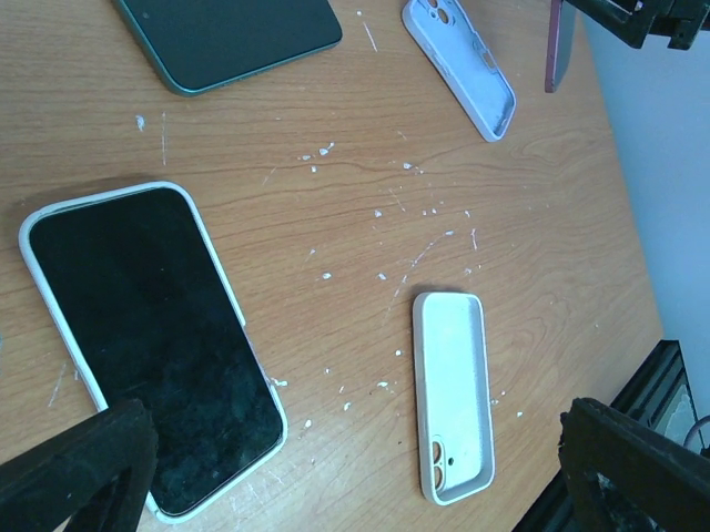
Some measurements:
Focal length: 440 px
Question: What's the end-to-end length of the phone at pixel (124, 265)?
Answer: It measures roughly 5.9 inches.

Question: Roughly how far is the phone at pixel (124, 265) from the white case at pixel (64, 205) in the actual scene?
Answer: Close to 1.4 inches.

